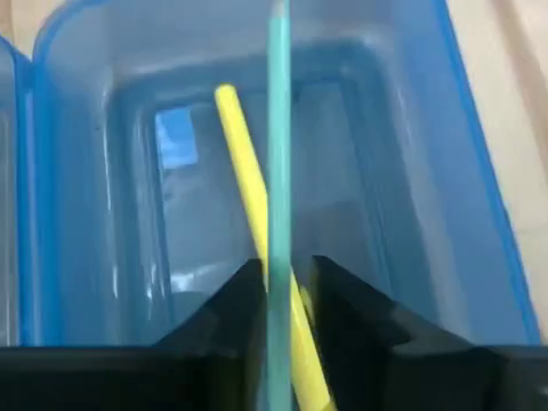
Which direction and how far sideways to align the fingertips with the yellow pencil at pixel 247,182? Spell it out. twelve millimetres to the left
up or down, end-effector frame, gripper line to the yellow pencil at pixel 247,182, how far
Spell it out. nineteen millimetres up
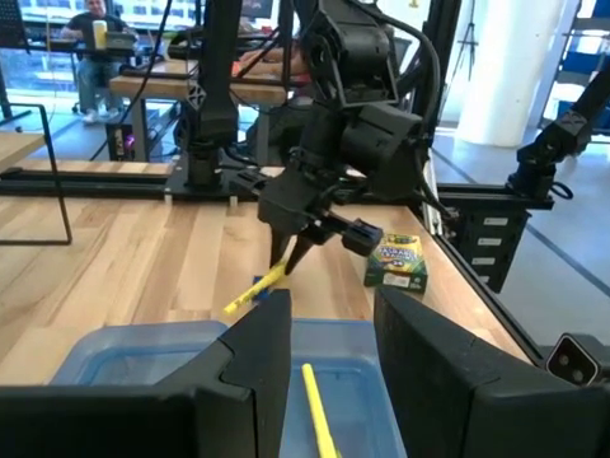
Which direction and how far sideways to align the fingertips with the case at pixel 397,263? Spell it out. one hundred fourteen millimetres to the right
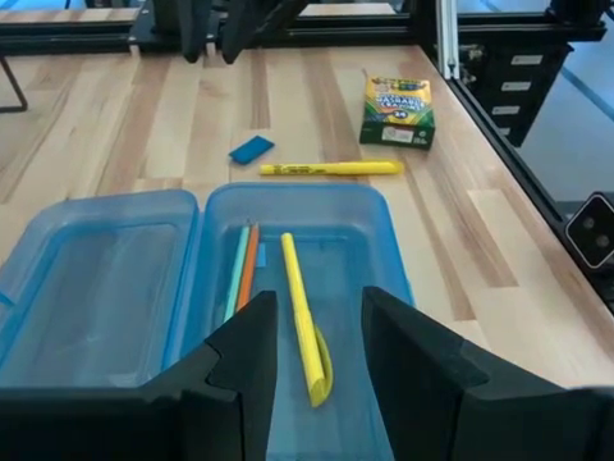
Which direction and how far sideways to align the fingertips with the small blue eraser? Spell it out. forty-two millimetres to the left
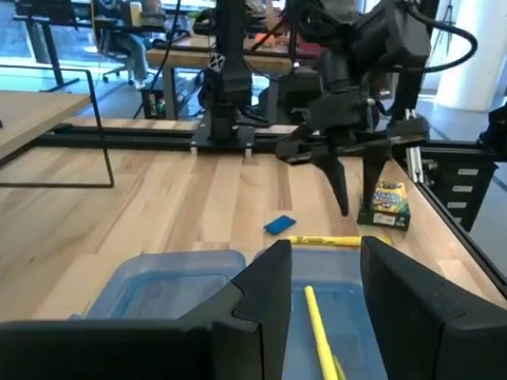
Which direction and how far sideways to align the fingertips with the small blue eraser? Spell it out. twenty-nine millimetres to the left
